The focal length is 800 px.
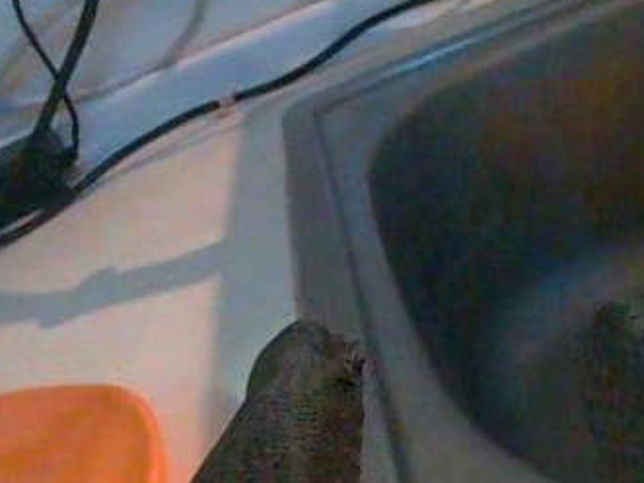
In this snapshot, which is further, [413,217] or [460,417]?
[413,217]

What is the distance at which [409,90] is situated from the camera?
427mm

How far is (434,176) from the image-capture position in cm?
41.2

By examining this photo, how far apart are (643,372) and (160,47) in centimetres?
47.2

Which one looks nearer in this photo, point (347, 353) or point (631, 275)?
point (347, 353)

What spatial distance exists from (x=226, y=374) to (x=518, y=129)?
0.827 feet

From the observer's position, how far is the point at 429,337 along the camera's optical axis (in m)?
0.248

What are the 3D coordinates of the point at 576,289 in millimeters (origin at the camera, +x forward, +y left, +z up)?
(466, -157, -30)

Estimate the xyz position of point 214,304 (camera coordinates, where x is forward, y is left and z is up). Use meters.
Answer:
(0.307, 0.041, -0.025)

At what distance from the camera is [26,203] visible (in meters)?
0.481

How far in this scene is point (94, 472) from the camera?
0.744ft

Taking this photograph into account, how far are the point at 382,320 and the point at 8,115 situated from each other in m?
0.342

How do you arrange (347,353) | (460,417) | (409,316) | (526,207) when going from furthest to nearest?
1. (526,207)
2. (409,316)
3. (460,417)
4. (347,353)

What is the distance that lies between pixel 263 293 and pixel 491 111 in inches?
7.81

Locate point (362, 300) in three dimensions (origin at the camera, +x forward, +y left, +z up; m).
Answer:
(0.266, -0.014, -0.021)

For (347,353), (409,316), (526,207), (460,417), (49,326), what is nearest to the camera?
(347,353)

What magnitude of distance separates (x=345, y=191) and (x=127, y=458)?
0.166 m

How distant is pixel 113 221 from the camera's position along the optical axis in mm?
429

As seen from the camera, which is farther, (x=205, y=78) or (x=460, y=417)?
(x=205, y=78)

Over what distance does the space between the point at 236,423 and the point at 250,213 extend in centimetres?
29.5

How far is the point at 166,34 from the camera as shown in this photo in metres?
0.506

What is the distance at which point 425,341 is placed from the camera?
241 mm

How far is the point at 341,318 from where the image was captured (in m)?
0.260
